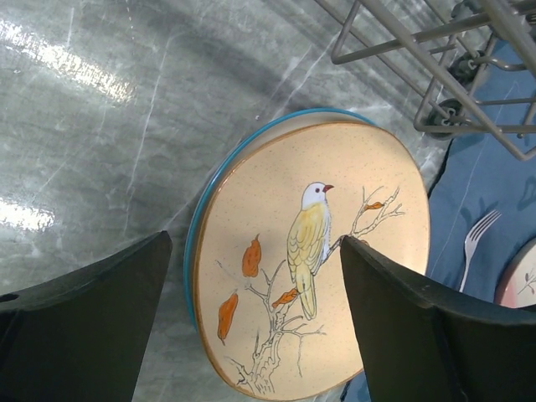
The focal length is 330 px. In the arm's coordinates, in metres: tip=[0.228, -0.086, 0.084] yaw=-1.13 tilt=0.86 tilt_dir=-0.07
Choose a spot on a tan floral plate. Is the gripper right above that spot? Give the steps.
Tan floral plate: at (321, 183)
Spot straight below the gripper: (218, 222)
Offset right in the image ≈ 0.080 m
Offset up in the image ≈ 0.019 m
Image right, in the arm's axes = (cos(yaw), sin(yaw)) = (cos(-1.13), sin(-1.13)) = (0.427, -0.904)
Image up, in the arm's axes = (-sin(yaw), cos(yaw)) = (0.904, 0.427)
Move = offset right * image right + offset up * image up = 0.080 * (0.427, -0.904) + 0.019 * (0.904, 0.427) = (0.051, -0.064) m
New position = tip + move = (0.228, -0.086) + (0.051, -0.064) = (0.279, -0.150) m
Length of the move = sqrt(0.051^2 + (-0.064)^2) = 0.082 m
Lined up (within 0.02 m)? 0.082 >= 0.02, so no
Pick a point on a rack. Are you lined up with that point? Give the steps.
Rack: at (456, 116)
Spot straight below the gripper: (218, 222)
Offset right in the image ≈ 0.203 m
Offset up in the image ≈ 0.071 m
Image right, in the arm's axes = (cos(yaw), sin(yaw)) = (cos(-1.13), sin(-1.13)) = (0.427, -0.904)
Image up, in the arm's axes = (-sin(yaw), cos(yaw)) = (0.904, 0.427)
Move = offset right * image right + offset up * image up = 0.203 * (0.427, -0.904) + 0.071 * (0.904, 0.427) = (0.151, -0.153) m
New position = tip + move = (0.228, -0.086) + (0.151, -0.153) = (0.379, -0.239) m
Length of the move = sqrt(0.151^2 + (-0.153)^2) = 0.215 m
Lined up (within 0.02 m)? 0.215 >= 0.02, so no
